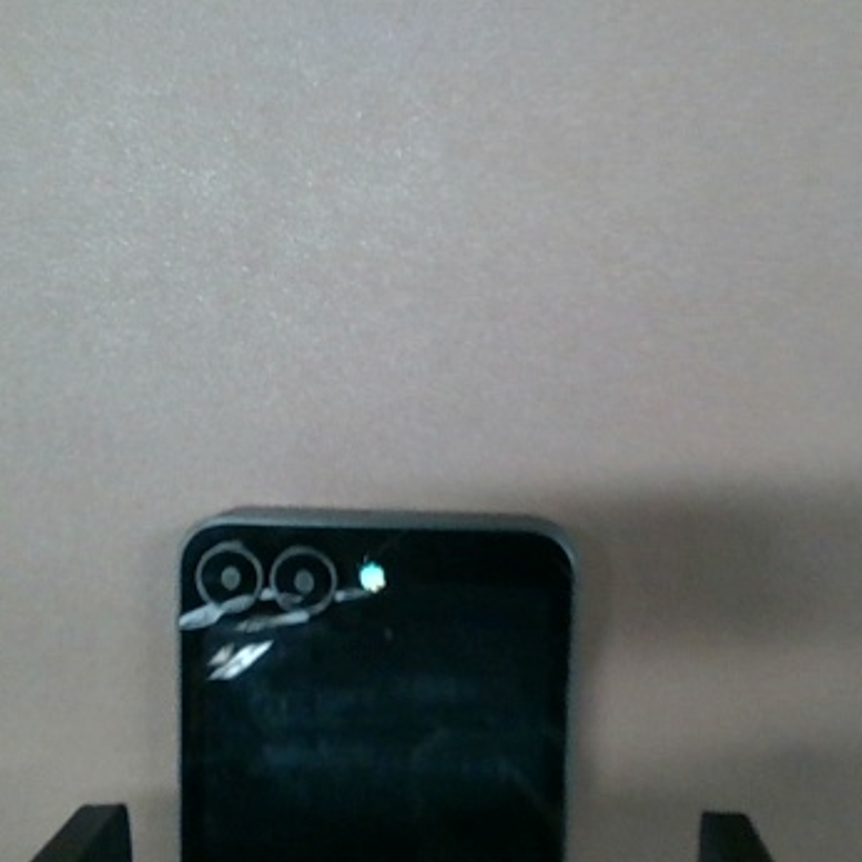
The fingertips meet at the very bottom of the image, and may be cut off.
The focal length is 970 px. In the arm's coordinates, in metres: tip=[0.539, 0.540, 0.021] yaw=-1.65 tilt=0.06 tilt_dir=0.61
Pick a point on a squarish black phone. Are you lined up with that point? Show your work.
Squarish black phone: at (377, 733)
Spot straight below the gripper: (432, 796)
Gap right in the image ≈ -0.010 m
Gap up in the image ≈ 0.012 m
Image right, in the arm's axes = (cos(yaw), sin(yaw)) = (cos(-1.65), sin(-1.65)) = (-0.079, -0.997)
Image up, in the arm's axes = (-sin(yaw), cos(yaw)) = (0.997, -0.079)
Move = gap right × image right + gap up × image up = -0.010 × (-0.079, -0.997) + 0.012 × (0.997, -0.079) = (0.013, 0.009) m
Goal = tip + move = (0.539, 0.540) + (0.013, 0.009) = (0.552, 0.549) m
Length of the move = √(0.013² + 0.009²) = 0.016 m
Lined up (within 0.02 m)? 0.016 < 0.02, so yes
